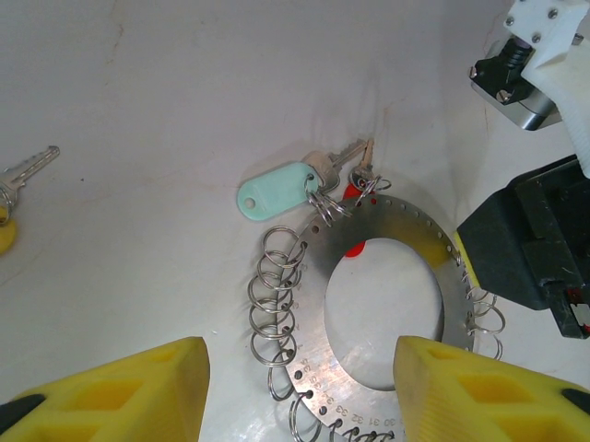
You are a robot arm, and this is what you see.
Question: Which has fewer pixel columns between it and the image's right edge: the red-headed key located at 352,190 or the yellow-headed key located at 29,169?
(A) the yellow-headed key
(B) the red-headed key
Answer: B

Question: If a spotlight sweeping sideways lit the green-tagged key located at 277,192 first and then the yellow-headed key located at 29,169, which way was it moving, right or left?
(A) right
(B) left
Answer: B

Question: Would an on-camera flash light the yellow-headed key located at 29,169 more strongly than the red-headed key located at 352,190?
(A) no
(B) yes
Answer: B

